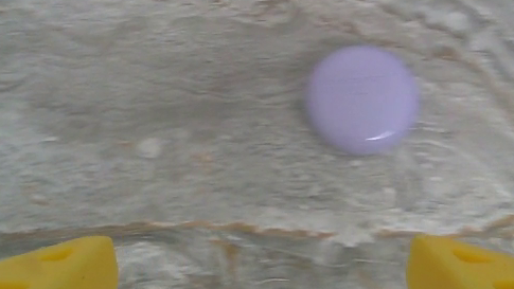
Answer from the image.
Which vertical line of a 3x3 composition grid lies farther from the lilac round disc: left or right?
(A) right
(B) left
(B) left

Which side of the lilac round disc would you tap to send it toward the middle of the picture, left or right?
(A) left
(B) right
(B) right

